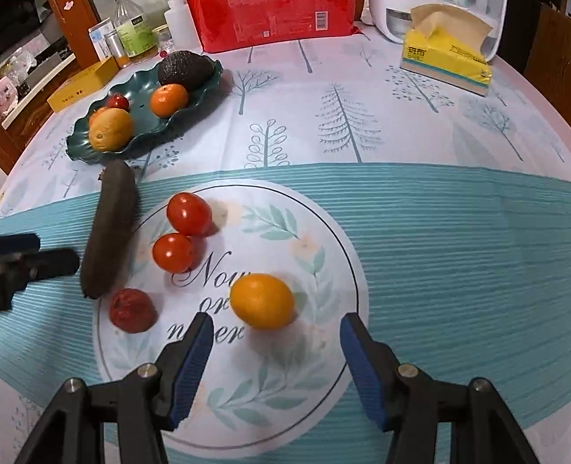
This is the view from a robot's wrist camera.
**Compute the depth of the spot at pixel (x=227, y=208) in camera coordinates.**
20.6 cm.

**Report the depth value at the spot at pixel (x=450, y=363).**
13.0 cm.

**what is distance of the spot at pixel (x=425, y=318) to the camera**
14.7 cm.

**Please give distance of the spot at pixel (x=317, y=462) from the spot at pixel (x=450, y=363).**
9.9 cm.

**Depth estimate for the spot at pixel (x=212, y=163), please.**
23.6 cm.

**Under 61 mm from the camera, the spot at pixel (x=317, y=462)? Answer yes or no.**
No.

